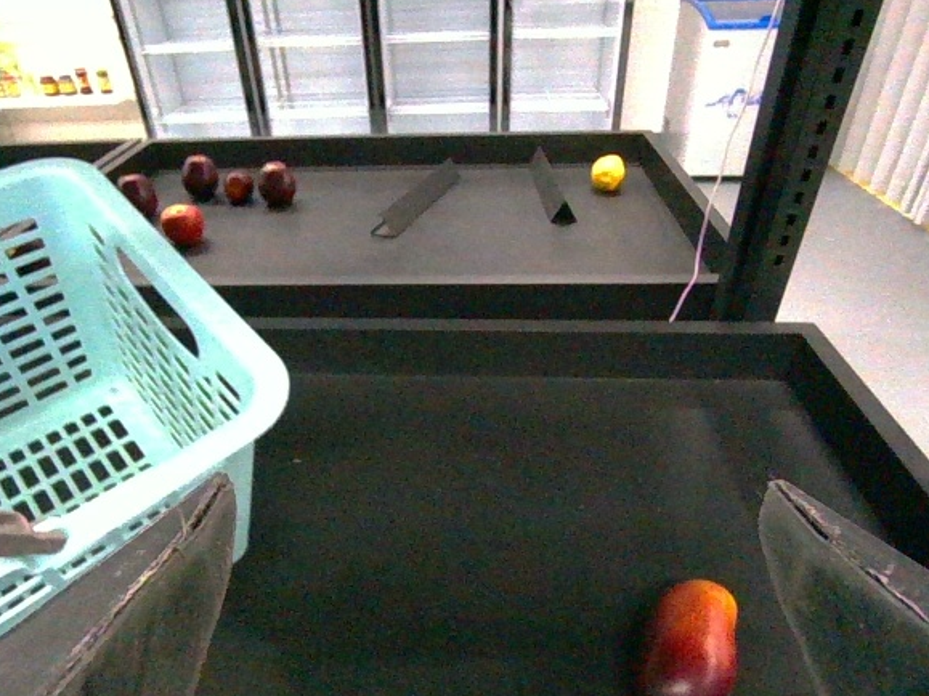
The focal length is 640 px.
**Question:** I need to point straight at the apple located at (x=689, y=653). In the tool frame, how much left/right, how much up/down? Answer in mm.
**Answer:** It's 163 mm to the right and 334 mm down.

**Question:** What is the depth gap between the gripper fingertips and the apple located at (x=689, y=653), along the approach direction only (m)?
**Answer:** Estimated 0.206 m.

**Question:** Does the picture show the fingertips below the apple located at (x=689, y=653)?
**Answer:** No.

